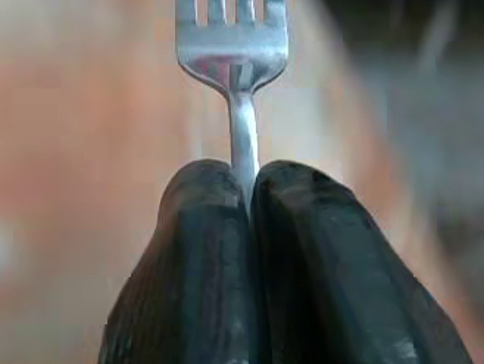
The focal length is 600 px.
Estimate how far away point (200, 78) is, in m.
0.120
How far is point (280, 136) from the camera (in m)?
0.197
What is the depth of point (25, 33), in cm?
21.7
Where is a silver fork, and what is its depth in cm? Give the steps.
Location: (234, 58)
Edges: (177, 41), (287, 34)
Size in the image = √((287 − 177)² + (41 − 34)²) = 110 px
Physical size ≈ 2.2 cm
Distance from the camera = focal length × physical size ÷ size in the image = 600 × 2.2 ÷ 110 = 12.0 cm
